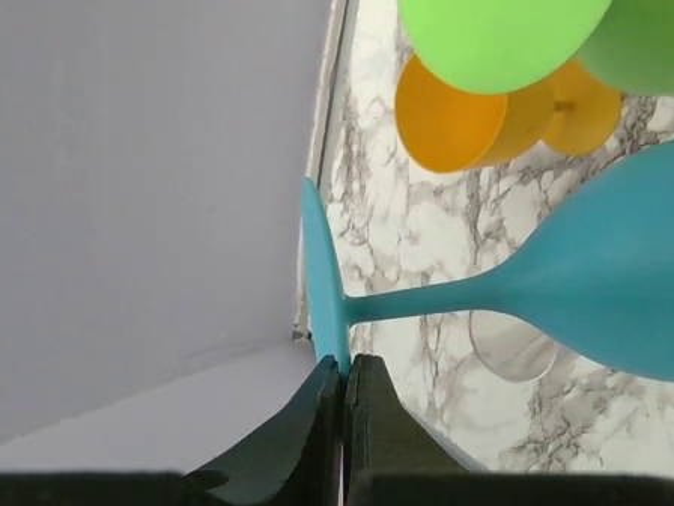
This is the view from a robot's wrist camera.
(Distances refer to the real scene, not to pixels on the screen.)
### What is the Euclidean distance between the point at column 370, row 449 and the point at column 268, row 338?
~0.742 m.

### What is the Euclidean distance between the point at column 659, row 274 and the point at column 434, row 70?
~0.091 m.

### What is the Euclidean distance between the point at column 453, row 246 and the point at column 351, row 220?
~0.148 m.

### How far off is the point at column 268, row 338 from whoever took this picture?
~0.815 m.

